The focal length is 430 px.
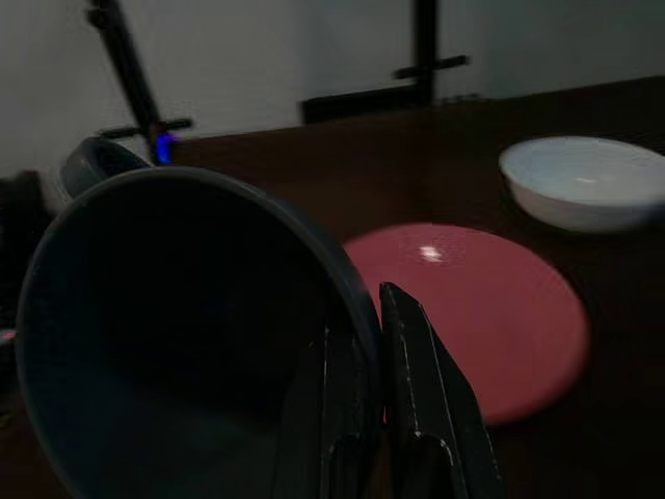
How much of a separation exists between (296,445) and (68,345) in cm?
8.9

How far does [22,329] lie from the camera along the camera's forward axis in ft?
0.361

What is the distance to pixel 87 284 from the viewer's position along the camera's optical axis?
120 millimetres

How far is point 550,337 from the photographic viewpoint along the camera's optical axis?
0.263m

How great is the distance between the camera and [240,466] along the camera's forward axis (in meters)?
0.129

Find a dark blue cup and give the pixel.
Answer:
(178, 334)

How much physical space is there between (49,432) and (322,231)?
88mm

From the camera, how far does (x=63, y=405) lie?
0.114 metres

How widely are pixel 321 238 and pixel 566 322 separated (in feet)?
0.782

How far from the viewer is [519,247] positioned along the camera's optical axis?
33.5 cm

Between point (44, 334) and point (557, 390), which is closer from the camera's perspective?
point (44, 334)

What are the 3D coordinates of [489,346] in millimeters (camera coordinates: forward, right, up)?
(268, 95, -61)

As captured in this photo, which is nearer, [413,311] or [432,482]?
[432,482]

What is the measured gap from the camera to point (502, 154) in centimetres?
50.2

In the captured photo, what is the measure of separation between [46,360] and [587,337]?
27.6cm

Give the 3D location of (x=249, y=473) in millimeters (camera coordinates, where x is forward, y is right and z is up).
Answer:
(127, -26, -67)

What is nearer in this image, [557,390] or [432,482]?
[432,482]

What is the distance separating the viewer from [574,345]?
0.253m
